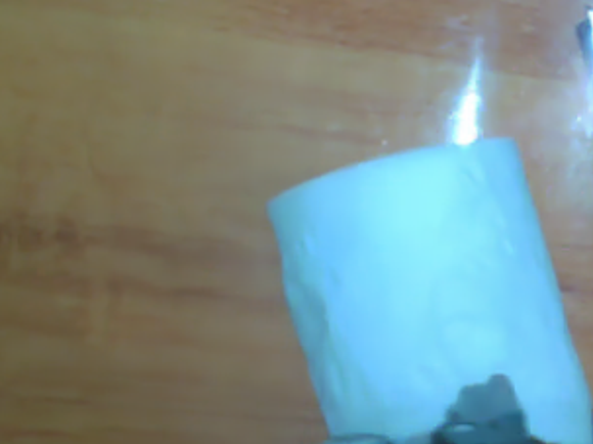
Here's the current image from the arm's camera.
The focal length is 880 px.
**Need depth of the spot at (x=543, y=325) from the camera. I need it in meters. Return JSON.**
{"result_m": 0.269}

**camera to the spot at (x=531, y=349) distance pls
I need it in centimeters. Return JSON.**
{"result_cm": 26.3}

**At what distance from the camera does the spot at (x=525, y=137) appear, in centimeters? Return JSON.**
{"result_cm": 34.6}

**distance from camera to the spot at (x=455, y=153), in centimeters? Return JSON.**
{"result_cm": 26.8}

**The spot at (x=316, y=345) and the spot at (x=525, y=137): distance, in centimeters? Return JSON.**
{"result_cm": 12.8}

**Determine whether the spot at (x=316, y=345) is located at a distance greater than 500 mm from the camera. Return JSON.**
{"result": false}

